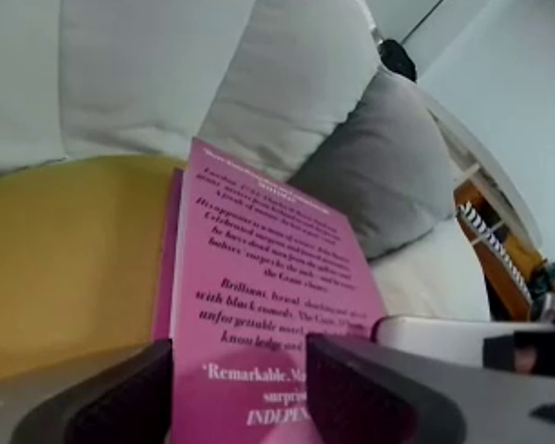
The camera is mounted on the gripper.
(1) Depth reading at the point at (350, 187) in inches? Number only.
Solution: 13.1
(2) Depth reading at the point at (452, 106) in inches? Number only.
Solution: 91.4
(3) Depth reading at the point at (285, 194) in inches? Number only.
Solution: 6.6
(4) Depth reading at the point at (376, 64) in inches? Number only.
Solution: 15.0
